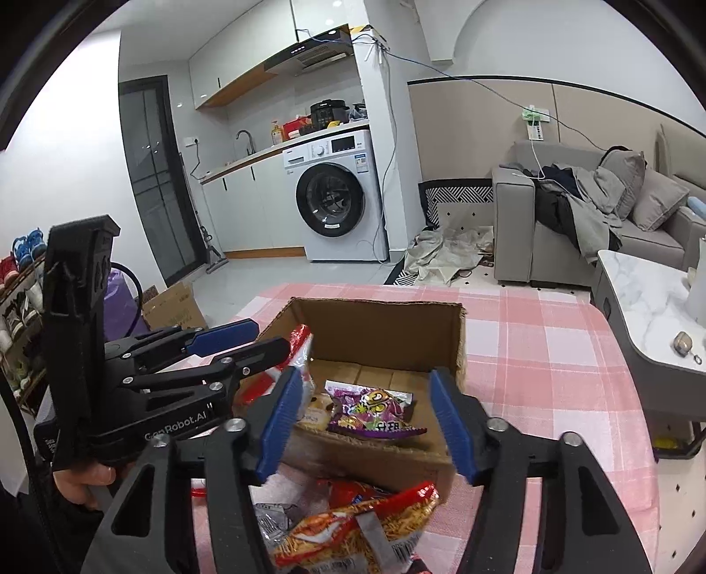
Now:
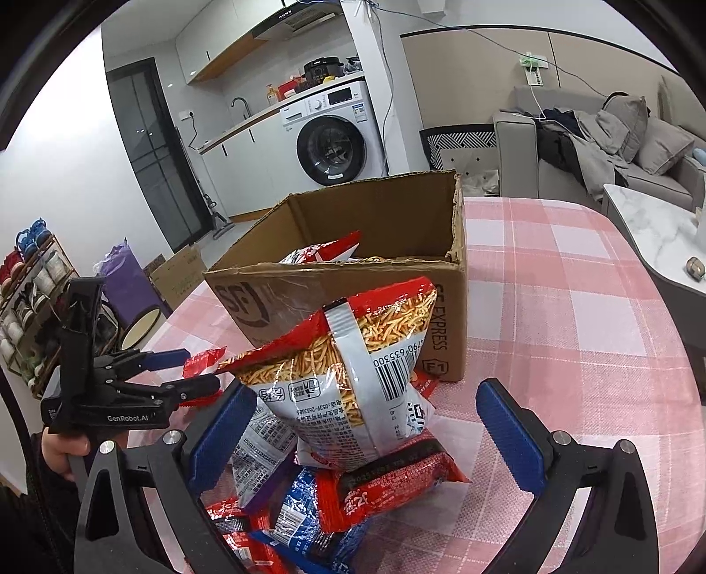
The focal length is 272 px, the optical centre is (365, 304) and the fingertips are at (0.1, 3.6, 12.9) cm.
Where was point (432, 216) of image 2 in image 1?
[434, 341]
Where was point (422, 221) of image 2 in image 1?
[423, 344]
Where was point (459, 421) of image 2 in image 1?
[439, 535]
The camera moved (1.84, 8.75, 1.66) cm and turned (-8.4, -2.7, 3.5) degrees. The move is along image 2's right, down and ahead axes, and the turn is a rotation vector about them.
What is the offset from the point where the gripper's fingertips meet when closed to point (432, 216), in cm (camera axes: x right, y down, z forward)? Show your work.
Same point in image 1: (434, 341)
Lens distortion: too large to triangulate
Depth ~ 27.5 cm
Right of the camera ~ 7.1 cm
Down from the camera ~ -9.6 cm
From the fingertips = (right, down, depth) - fingertips = (7.1, -9.6, 27.5) - (0.1, 3.6, 12.9) = (7.0, -13.2, 14.6) cm
If I closed now, would that point be between the fingertips? no
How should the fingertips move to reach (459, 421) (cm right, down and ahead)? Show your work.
Same point in image 1: (439, 535)
Lens distortion: too large to triangulate
Depth ~ 17.2 cm
Right of the camera ~ 6.6 cm
Down from the camera ~ 8.2 cm
From the fingertips = (right, down, depth) - fingertips = (6.6, 8.2, 17.2) - (0.1, 3.6, 12.9) = (6.5, 4.6, 4.3) cm
If I closed now, would that point be between the fingertips? no
